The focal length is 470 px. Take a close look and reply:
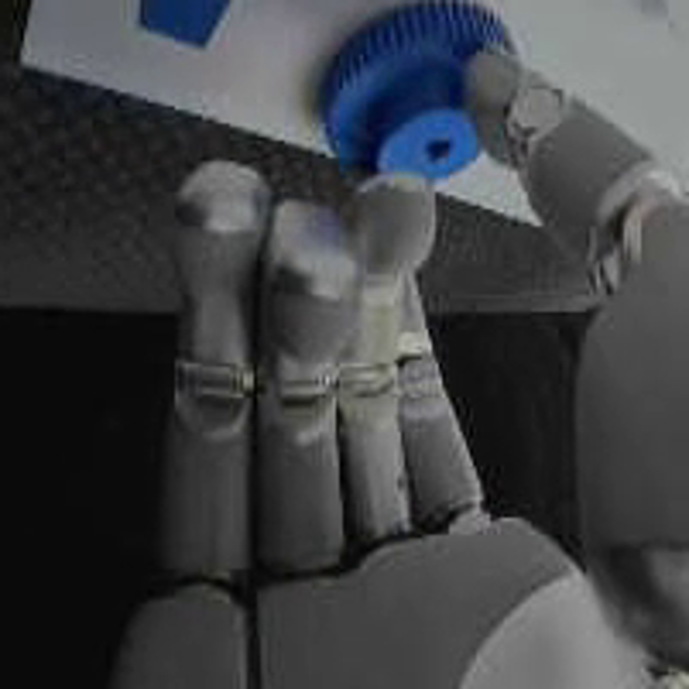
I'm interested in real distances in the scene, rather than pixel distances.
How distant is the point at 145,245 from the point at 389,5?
0.128 meters

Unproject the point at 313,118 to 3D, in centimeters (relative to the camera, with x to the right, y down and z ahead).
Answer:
(-1.1, -5.5, 13.7)

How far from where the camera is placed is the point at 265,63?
0.113 meters

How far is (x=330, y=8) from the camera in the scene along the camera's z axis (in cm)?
10.0

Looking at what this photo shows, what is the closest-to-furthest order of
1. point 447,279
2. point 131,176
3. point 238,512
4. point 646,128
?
point 238,512
point 131,176
point 646,128
point 447,279

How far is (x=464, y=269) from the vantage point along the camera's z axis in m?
0.319

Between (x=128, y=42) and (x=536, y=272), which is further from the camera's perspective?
(x=536, y=272)

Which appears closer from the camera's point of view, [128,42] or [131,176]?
[128,42]

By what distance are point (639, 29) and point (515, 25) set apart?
0.049 m

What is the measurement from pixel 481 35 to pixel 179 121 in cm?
8.9

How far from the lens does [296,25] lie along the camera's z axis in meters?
0.103

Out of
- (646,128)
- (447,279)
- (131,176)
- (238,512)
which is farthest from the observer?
(447,279)

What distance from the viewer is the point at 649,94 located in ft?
0.495

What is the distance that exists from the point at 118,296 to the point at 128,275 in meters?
0.019

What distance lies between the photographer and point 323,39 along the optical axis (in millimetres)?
109

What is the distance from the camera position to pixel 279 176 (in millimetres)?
166

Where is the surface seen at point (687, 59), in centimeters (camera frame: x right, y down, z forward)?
(13.1, -8.9, 13.2)

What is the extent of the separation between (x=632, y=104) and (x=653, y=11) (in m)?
0.055

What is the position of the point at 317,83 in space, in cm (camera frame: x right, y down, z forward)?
(-1.0, -5.8, 12.4)

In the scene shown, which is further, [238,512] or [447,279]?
[447,279]

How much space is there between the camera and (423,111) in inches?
4.42

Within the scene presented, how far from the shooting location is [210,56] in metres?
0.107

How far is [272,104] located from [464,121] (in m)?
0.056
